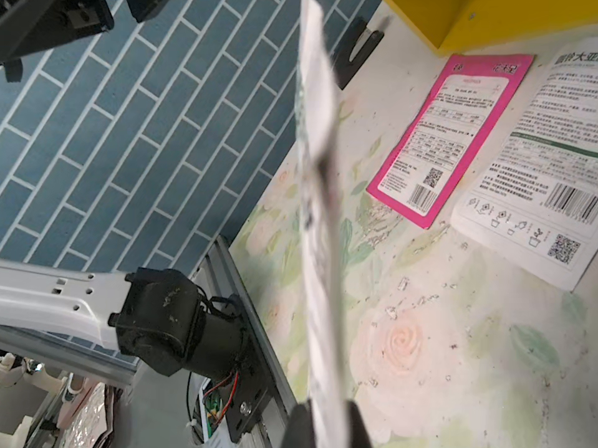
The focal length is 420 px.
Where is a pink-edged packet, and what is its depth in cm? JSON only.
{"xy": [423, 169], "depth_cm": 41.6}
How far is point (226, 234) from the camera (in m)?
0.803
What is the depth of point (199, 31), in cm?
70.6
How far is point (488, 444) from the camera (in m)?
0.249
